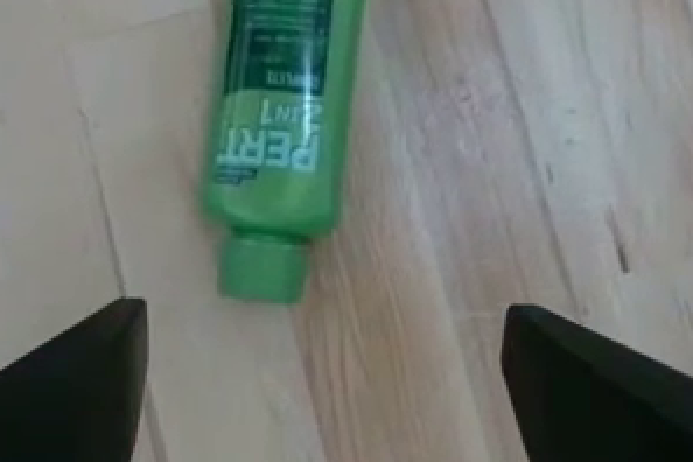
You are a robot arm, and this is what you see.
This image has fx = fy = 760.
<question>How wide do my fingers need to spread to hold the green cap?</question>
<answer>0.022 metres</answer>
